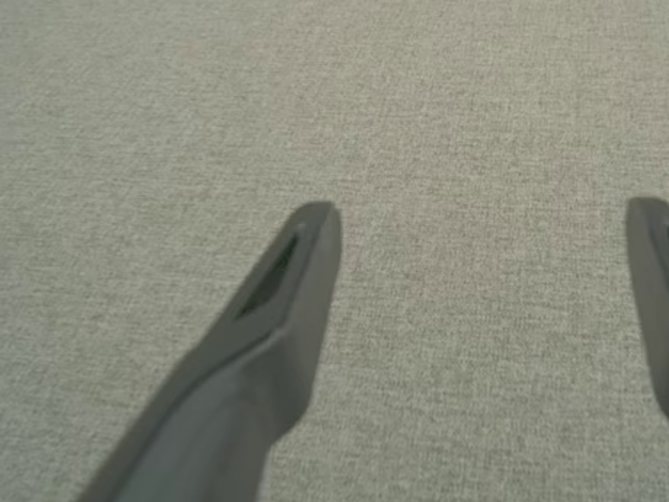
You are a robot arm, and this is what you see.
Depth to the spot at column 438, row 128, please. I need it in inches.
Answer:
10.6 inches
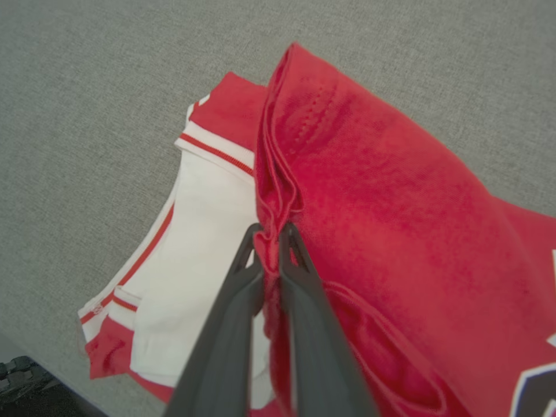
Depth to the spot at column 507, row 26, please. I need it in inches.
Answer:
7.6 inches
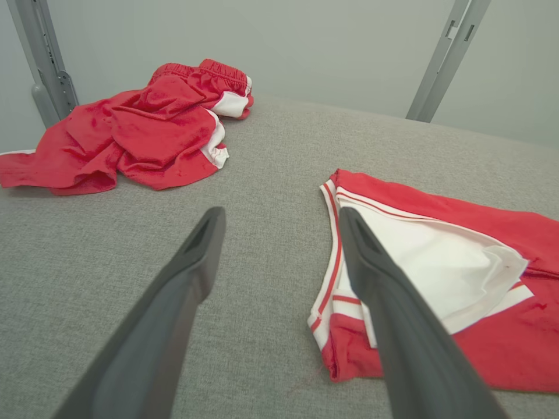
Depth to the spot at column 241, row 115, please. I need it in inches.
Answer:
14.7 inches
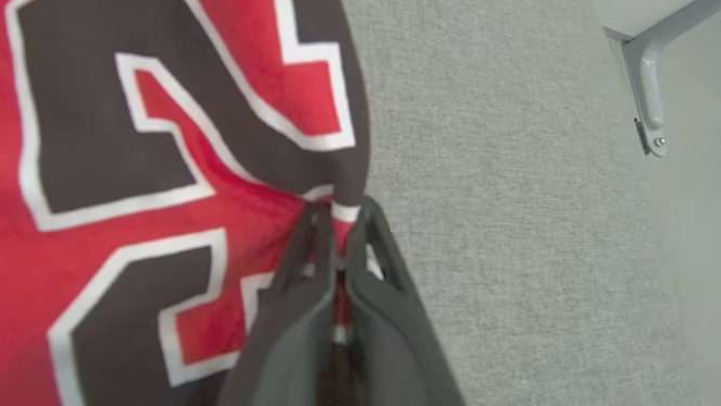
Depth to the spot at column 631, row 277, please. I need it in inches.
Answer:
9.9 inches
